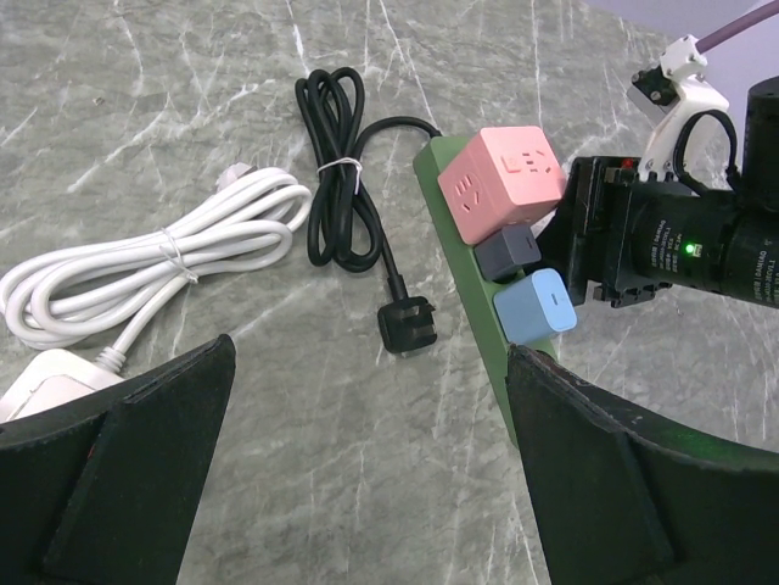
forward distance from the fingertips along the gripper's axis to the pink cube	17.2 cm
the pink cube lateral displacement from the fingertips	7.9 cm right
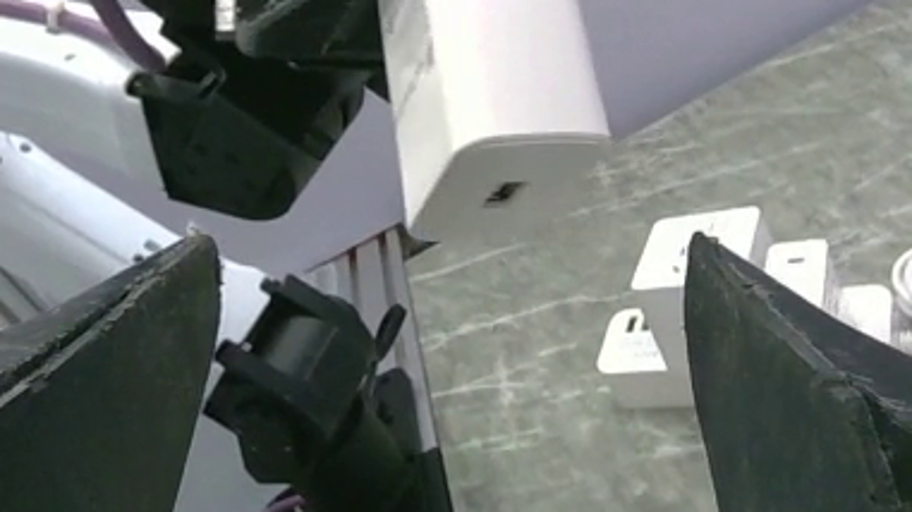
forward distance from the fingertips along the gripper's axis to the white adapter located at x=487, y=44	2.1 cm
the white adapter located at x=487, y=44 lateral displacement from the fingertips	0.6 cm right
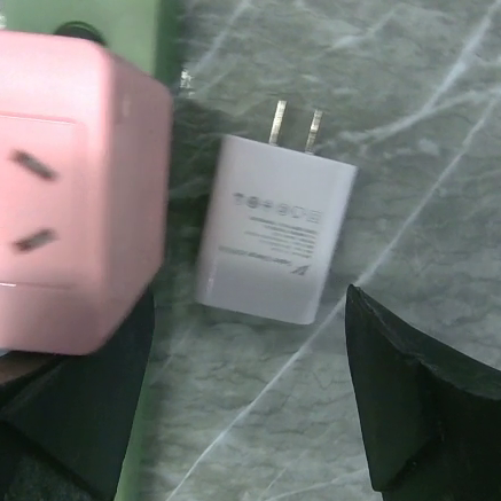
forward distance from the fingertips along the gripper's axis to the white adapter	2.4 cm
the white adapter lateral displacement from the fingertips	1.0 cm right
